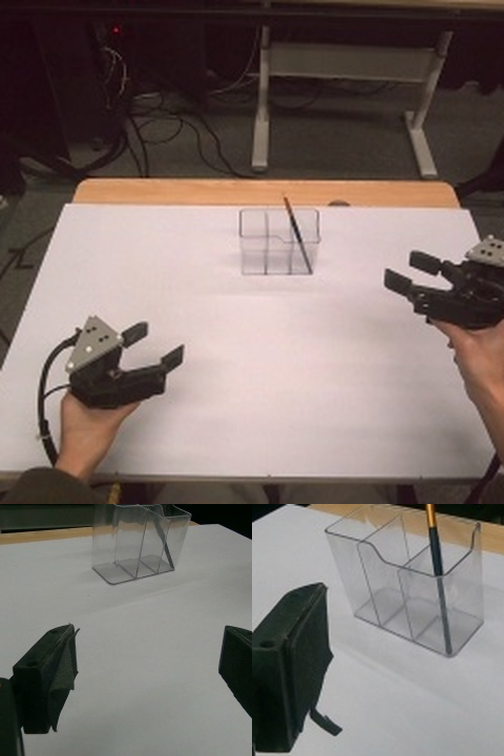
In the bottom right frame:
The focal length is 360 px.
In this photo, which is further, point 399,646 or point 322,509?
point 322,509

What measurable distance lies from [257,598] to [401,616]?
219mm

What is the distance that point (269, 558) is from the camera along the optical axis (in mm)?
531

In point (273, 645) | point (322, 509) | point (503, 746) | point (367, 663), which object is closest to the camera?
point (273, 645)

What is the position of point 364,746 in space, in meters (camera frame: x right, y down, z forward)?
(-0.009, 0.085, 0.274)

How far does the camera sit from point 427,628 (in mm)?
306

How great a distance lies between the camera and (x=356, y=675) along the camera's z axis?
0.327m

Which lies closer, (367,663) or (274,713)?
(274,713)

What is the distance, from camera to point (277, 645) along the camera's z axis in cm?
7.4

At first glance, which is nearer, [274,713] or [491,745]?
[274,713]

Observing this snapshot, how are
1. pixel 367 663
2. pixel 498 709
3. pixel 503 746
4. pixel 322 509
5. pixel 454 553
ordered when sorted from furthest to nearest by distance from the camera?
pixel 322 509 → pixel 367 663 → pixel 454 553 → pixel 498 709 → pixel 503 746

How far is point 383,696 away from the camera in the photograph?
303mm

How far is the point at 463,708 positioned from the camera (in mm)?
278

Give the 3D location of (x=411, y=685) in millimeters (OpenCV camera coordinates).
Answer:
(28, 45, 305)

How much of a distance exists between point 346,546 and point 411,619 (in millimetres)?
85

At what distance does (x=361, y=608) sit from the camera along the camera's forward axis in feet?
1.203

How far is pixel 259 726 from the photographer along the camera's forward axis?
7.9 cm

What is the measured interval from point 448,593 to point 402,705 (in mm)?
96

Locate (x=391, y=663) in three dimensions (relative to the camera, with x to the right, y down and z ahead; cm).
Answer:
(1.3, 2.9, 32.7)

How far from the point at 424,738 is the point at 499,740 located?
0.173 feet

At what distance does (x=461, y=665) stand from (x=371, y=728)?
91mm

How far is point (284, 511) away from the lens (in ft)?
2.153

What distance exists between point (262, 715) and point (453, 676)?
0.240 metres
